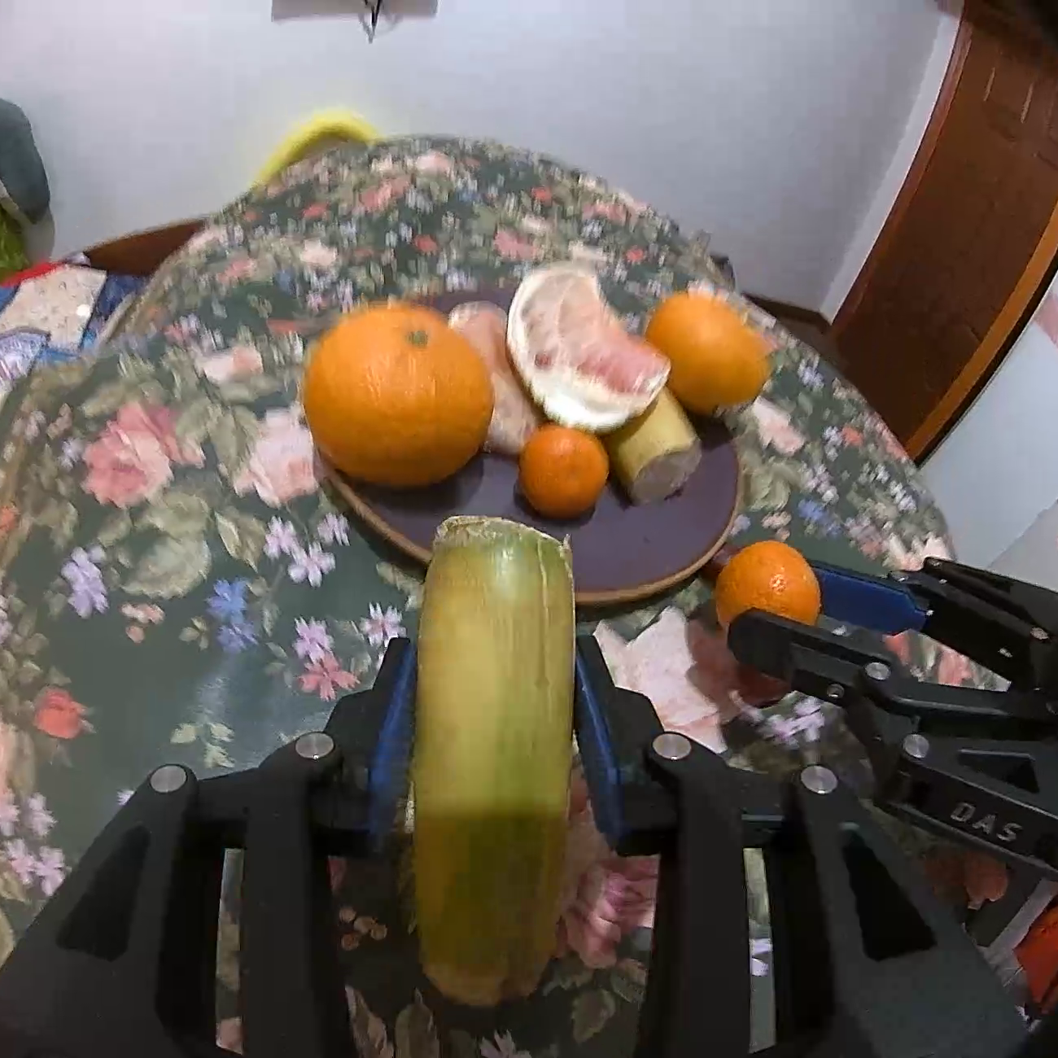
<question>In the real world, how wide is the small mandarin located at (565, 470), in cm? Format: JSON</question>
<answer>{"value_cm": 3.4}</answer>
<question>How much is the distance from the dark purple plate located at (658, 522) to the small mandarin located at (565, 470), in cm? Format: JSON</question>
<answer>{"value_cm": 5.2}</answer>
